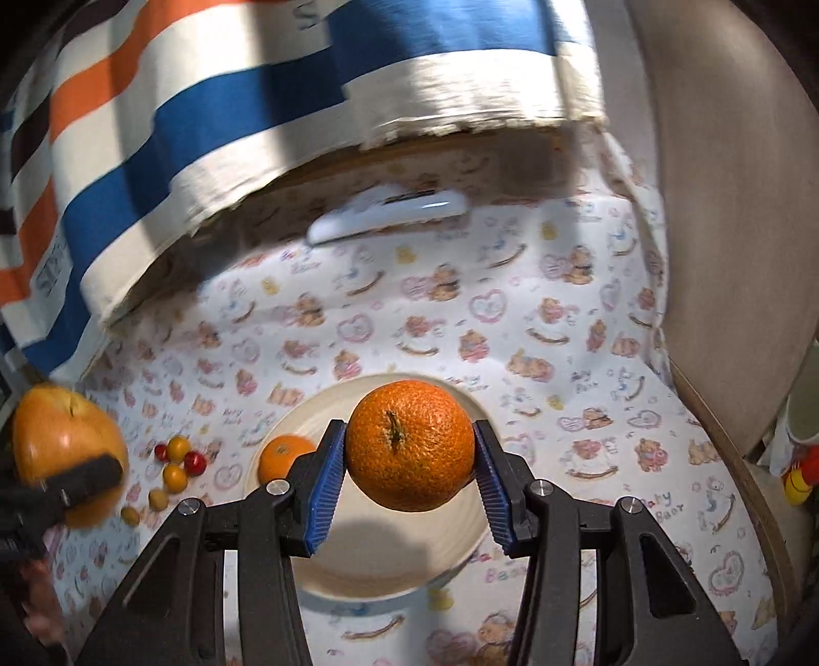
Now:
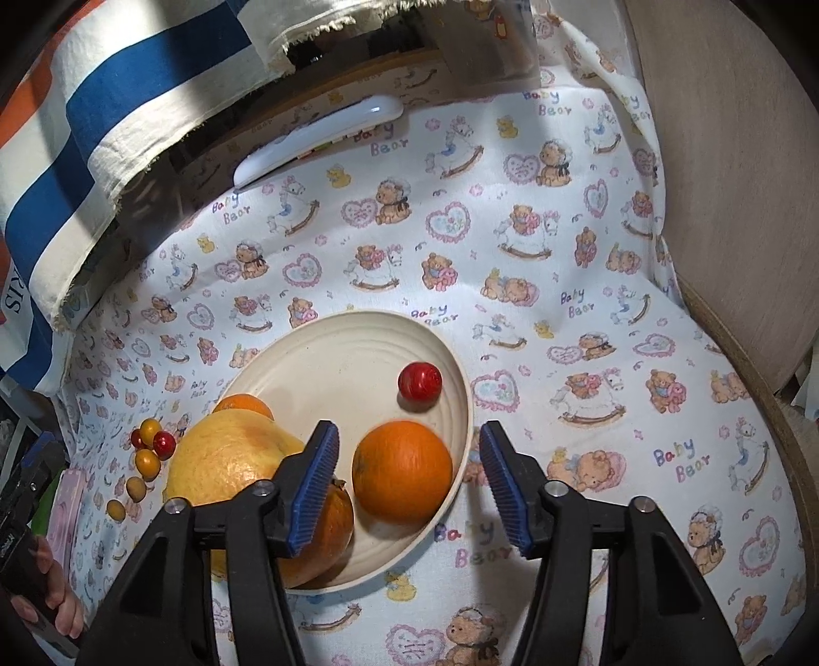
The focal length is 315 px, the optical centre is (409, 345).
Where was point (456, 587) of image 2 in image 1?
[486, 599]
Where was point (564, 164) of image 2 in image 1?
[588, 266]
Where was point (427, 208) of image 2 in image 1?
[473, 292]
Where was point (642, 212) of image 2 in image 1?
[646, 305]
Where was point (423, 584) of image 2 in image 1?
[459, 596]
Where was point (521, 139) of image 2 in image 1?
[558, 241]
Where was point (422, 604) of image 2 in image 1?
[457, 612]
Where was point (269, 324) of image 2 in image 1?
[314, 369]
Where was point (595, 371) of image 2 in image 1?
[596, 438]
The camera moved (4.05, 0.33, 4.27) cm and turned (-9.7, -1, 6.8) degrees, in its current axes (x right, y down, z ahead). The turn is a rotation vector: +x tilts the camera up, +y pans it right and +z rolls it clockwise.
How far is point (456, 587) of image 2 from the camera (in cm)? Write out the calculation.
Match in image 1: (486, 599)
Lens distortion: too large to triangulate
Depth ≈ 11.2 cm
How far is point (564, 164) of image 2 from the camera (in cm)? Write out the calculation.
Match in image 1: (588, 266)
Lens distortion: too large to triangulate
Depth ≈ 18.9 cm
